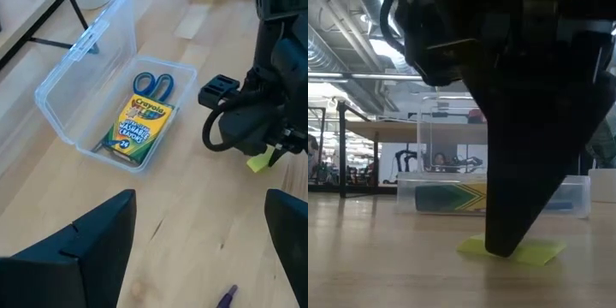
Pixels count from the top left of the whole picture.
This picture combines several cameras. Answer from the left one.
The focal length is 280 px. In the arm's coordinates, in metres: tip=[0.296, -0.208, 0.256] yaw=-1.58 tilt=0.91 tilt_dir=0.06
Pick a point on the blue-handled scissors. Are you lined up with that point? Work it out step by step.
Blue-handled scissors: at (153, 84)
Spot straight below the gripper: (202, 290)
Offset right in the picture ≈ -0.070 m
Offset up in the picture ≈ 0.343 m
Picture right, in the arm's axes = (cos(yaw), sin(yaw)) = (cos(-1.58), sin(-1.58)) = (-0.009, -1.000)
Picture up, in the arm's axes = (-sin(yaw), cos(yaw)) = (1.000, -0.009)
Move = offset right × picture right + offset up × picture up = -0.070 × (-0.009, -1.000) + 0.343 × (1.000, -0.009) = (0.344, 0.067) m
New position = tip + move = (0.296, -0.208) + (0.344, 0.067) = (0.640, -0.141) m
Length of the move = √(0.344² + 0.067²) = 0.350 m
Lined up (within 0.02 m)? 0.350 ≥ 0.02, so no
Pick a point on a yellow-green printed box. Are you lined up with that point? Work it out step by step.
Yellow-green printed box: at (136, 131)
Spot straight below the gripper: (202, 290)
Offset right in the picture ≈ -0.090 m
Offset up in the picture ≈ 0.223 m
Picture right, in the arm's axes = (cos(yaw), sin(yaw)) = (cos(-1.58), sin(-1.58)) = (-0.009, -1.000)
Picture up, in the arm's axes = (-sin(yaw), cos(yaw)) = (1.000, -0.009)
Move = offset right × picture right + offset up × picture up = -0.090 × (-0.009, -1.000) + 0.223 × (1.000, -0.009) = (0.224, 0.088) m
New position = tip + move = (0.296, -0.208) + (0.224, 0.088) = (0.520, -0.120) m
Length of the move = √(0.224² + 0.088²) = 0.241 m
Lined up (within 0.02 m)? 0.241 ≥ 0.02, so no
